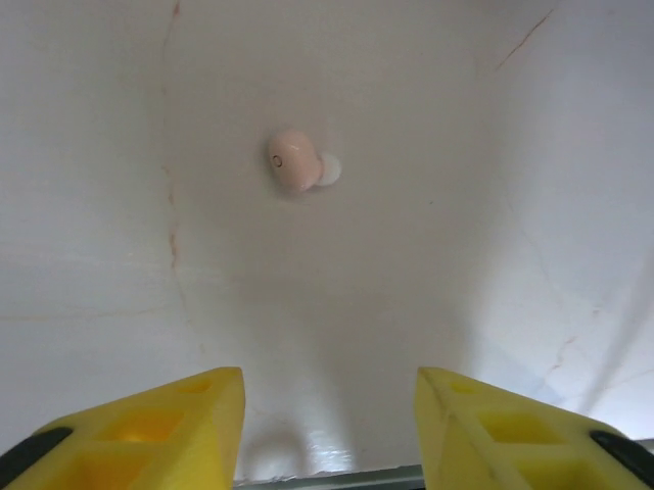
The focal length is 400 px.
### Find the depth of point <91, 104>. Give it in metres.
0.118 metres.

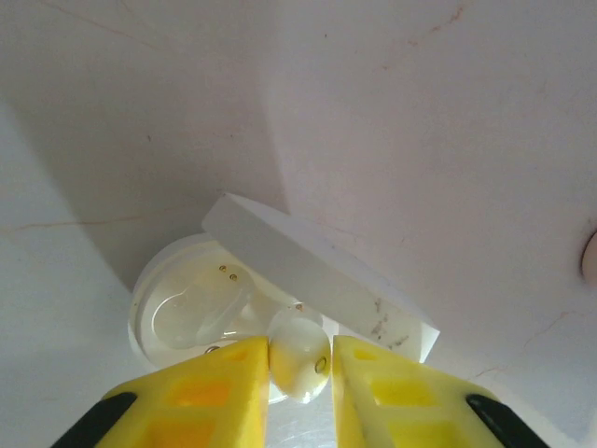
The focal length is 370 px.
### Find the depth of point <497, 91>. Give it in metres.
0.132 metres.

